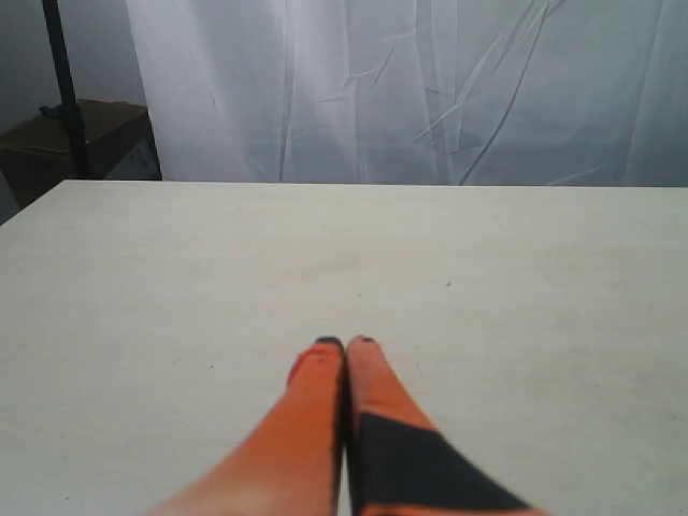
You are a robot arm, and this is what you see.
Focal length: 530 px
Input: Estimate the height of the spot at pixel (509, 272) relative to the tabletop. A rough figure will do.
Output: around 0 cm
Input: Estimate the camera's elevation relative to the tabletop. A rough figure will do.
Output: around 27 cm
